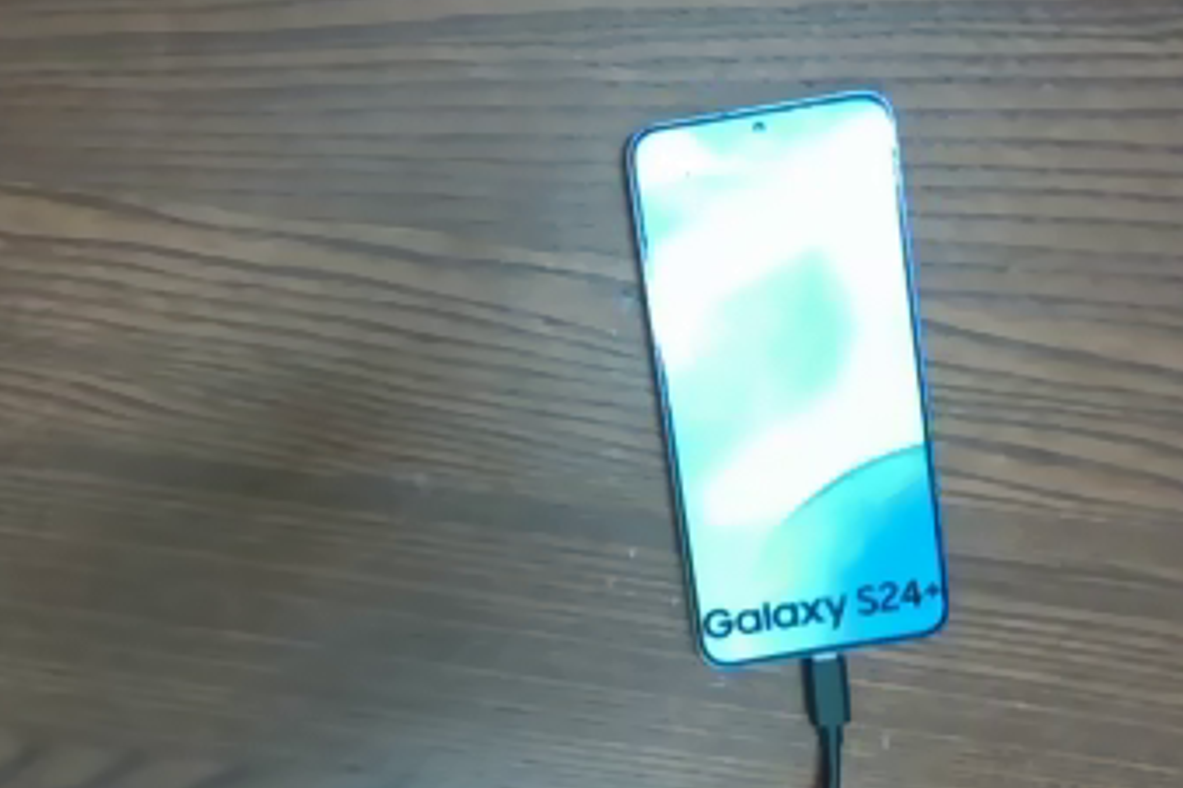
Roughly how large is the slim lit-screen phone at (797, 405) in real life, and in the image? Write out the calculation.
True size: about 15.5 cm
Edges: (756, 114), (832, 647)
Size in the image = sqrt((832 - 756)^2 + (647 - 114)^2) = 538 px
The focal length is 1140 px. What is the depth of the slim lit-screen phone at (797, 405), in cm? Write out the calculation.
Distance from the camera = focal length * true size / size in the image = 1140 * 15.5 / 538 = 32.8 cm
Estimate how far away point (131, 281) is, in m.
0.33
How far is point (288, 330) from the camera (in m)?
0.33
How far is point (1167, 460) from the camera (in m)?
0.34
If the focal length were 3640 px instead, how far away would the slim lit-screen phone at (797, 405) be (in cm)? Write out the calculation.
Distance from the camera = focal length * true size / size in the image = 3640 * 15.5 / 538 = 104.9 cm
